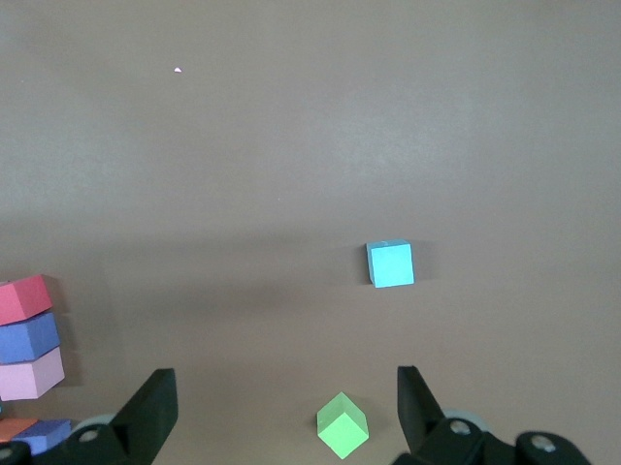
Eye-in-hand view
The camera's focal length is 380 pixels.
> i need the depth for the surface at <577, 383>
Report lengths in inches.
25.0 in
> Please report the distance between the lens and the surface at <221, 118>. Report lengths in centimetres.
59.3 cm
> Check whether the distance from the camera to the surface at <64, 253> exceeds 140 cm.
nope
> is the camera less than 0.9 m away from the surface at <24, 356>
yep
